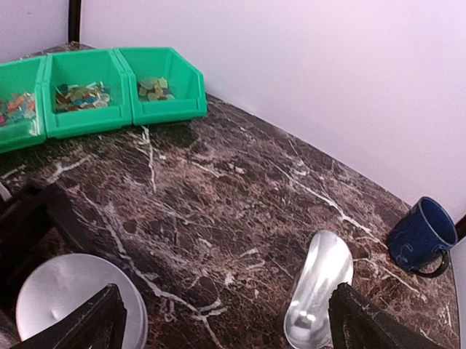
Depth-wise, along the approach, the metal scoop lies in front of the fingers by 4.9 centimetres.
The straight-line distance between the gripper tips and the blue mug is 30.9 centimetres.
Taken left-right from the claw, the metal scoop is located 6.5 centimetres right.
